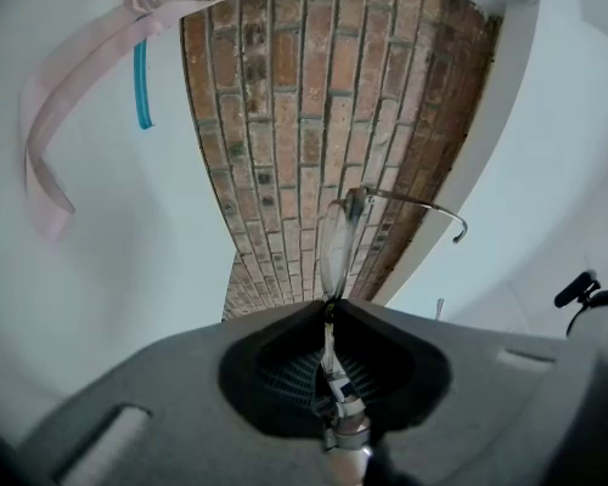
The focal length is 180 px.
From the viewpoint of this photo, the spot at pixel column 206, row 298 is 47.0 cm away.
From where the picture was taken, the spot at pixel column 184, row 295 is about 37.6 cm away.
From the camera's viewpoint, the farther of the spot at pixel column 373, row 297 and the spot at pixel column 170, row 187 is the spot at pixel column 373, row 297.
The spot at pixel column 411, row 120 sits 33.9 cm from the camera.
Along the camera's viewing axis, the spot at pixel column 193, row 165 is 37.1 cm out.
